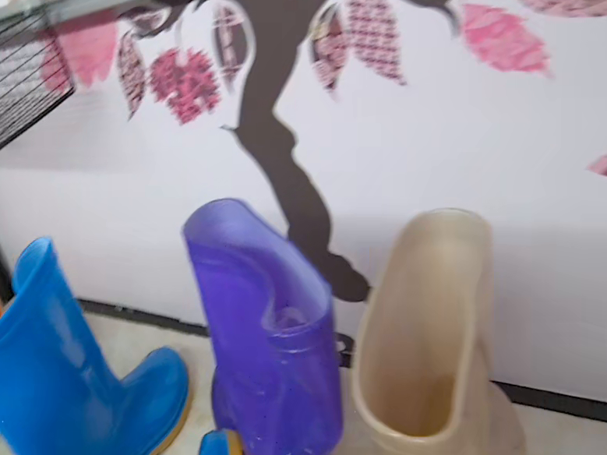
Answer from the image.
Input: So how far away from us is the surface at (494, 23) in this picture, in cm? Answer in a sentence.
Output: The surface at (494, 23) is at a depth of 47.8 centimetres.
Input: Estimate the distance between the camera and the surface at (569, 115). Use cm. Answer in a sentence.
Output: The camera sees the surface at (569, 115) at a depth of 49.9 centimetres.
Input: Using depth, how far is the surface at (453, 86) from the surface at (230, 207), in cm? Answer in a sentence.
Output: In the real scene, the surface at (453, 86) and the surface at (230, 207) are separated by 22.1 centimetres, point to point.
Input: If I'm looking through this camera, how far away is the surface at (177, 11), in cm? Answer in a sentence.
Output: The depth of the surface at (177, 11) is 53.4 centimetres.
